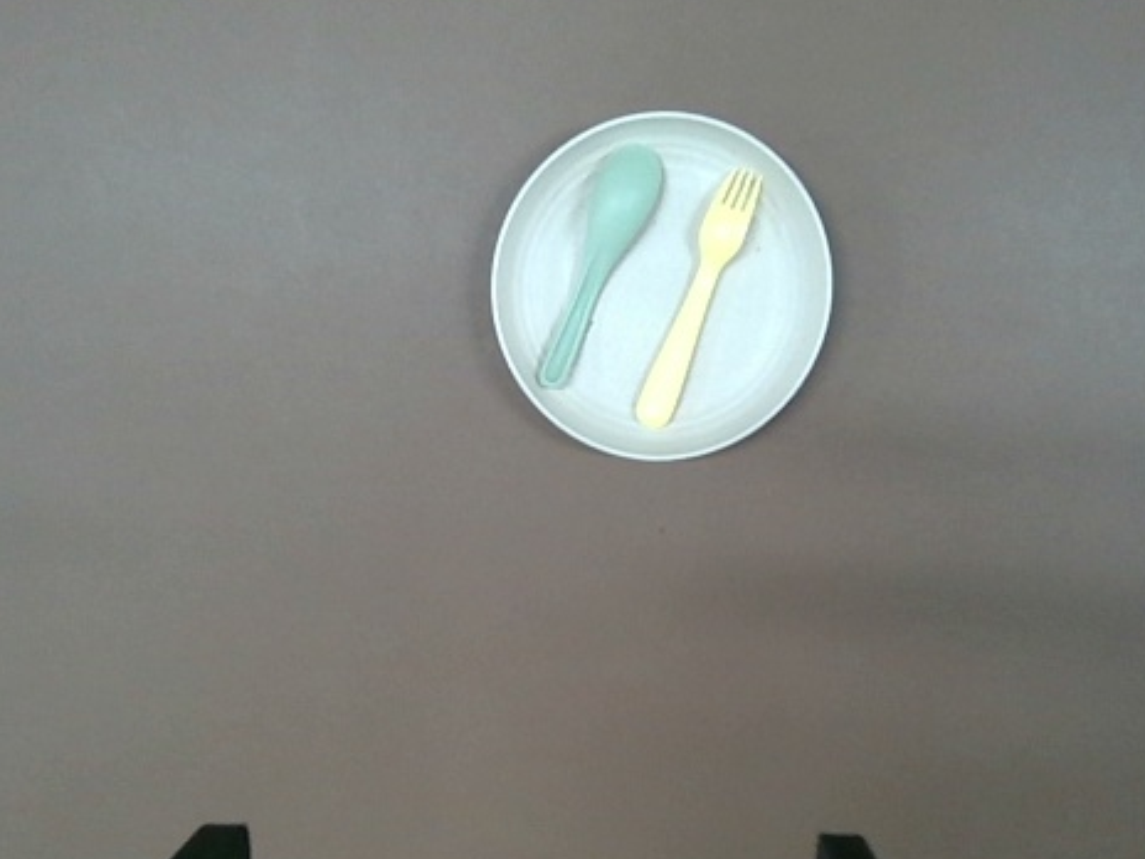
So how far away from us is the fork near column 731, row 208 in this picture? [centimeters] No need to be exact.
Roughly 56 cm.

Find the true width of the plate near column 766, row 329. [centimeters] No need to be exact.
It measures about 20 cm.

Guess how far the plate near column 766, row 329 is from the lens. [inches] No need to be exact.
It's roughly 23 in from the lens.

